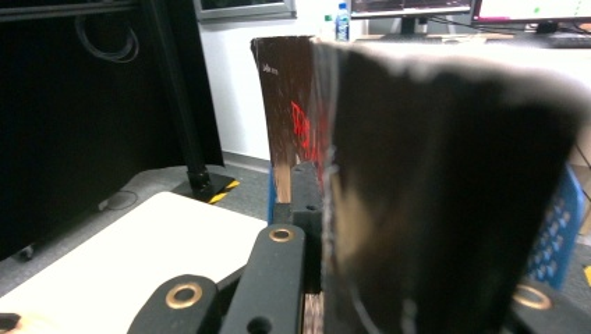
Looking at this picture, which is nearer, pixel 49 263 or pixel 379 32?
pixel 49 263

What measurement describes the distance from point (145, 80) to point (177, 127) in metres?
0.315

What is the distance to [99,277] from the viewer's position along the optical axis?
1.781 feet

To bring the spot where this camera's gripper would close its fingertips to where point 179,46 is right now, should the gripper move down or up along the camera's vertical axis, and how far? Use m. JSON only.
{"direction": "up", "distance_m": 0.603}

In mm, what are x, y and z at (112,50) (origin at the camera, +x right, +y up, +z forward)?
(-894, 569, 1472)

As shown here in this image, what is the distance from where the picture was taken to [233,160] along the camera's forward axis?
2.089 meters

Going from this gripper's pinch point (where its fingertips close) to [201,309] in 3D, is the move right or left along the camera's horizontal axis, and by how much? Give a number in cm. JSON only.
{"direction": "left", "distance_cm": 2.6}

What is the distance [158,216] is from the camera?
0.688 m

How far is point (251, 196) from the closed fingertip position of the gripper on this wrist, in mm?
1710

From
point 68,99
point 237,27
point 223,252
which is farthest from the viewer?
point 237,27

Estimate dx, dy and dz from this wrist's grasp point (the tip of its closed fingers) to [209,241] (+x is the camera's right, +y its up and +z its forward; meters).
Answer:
(-0.178, -0.142, 0.488)

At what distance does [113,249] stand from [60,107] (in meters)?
1.131

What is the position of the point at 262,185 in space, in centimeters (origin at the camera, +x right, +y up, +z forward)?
(-19.8, -11.8, 187.8)

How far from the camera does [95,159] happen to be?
159.2 centimetres

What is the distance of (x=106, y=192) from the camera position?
1713 millimetres

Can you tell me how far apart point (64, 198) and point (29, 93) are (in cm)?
53.5

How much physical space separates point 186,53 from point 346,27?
0.822m

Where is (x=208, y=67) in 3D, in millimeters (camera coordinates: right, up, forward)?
(-508, 584, 1776)

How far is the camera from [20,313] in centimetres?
49.2

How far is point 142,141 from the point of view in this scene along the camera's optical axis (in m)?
1.795

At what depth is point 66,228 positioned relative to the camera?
1.700 metres

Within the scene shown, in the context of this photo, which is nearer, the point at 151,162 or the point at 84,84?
the point at 84,84

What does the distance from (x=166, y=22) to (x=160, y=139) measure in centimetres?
69.2

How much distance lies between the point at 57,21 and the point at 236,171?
1.193 meters

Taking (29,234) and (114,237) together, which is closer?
(114,237)

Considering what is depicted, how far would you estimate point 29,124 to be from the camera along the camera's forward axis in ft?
4.227

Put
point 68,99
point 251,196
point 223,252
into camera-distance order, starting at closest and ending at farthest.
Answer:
point 223,252, point 68,99, point 251,196
